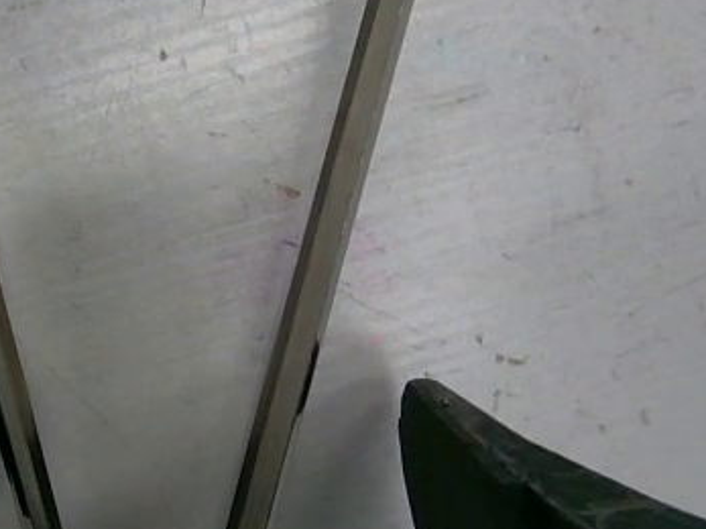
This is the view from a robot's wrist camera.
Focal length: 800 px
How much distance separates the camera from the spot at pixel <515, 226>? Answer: 16.6 cm
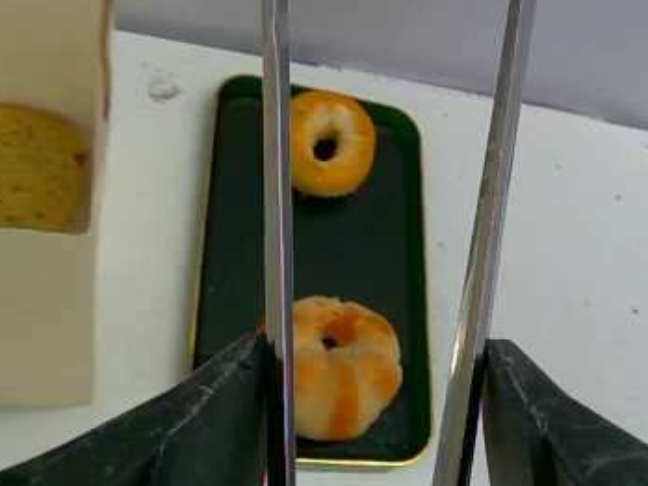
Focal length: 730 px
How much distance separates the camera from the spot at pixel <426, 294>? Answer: 59.1 cm
